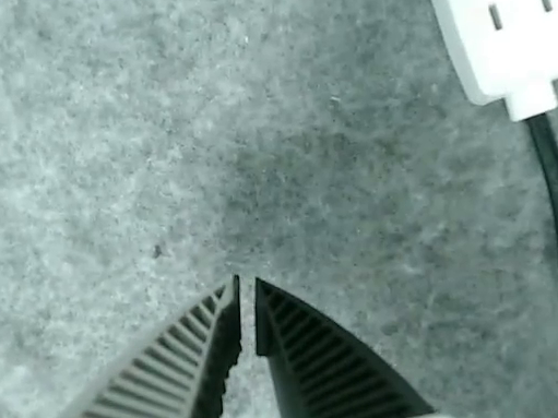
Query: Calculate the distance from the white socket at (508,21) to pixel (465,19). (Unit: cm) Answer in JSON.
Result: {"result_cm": 0.9}
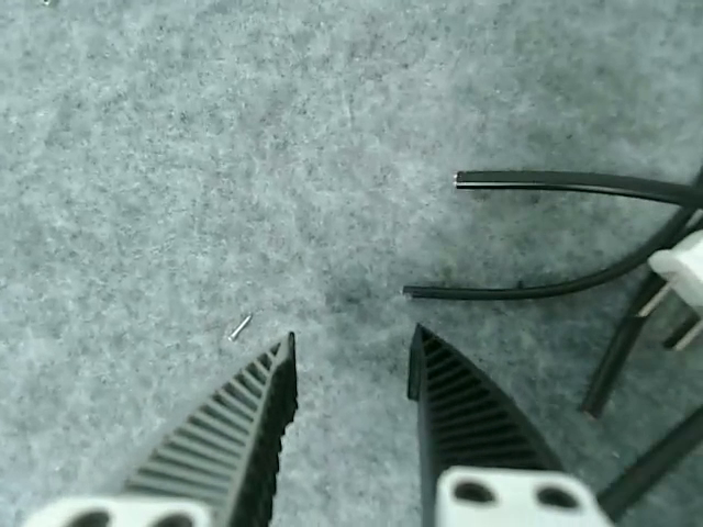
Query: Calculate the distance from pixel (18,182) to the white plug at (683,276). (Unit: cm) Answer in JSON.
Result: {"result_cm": 16.8}
